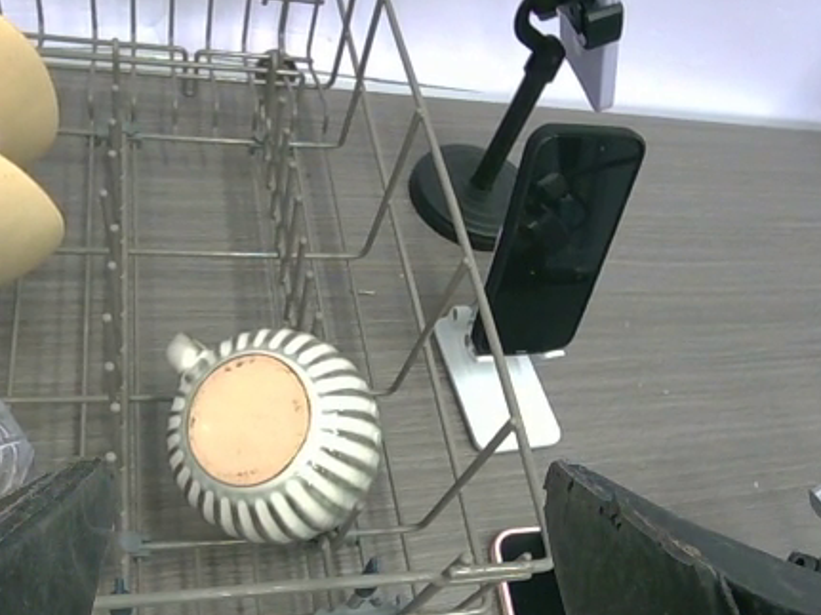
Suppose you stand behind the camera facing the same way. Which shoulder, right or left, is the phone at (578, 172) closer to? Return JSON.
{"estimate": "right"}
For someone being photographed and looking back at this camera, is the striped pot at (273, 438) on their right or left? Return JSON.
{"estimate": "right"}
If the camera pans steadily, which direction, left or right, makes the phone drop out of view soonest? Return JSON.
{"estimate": "left"}
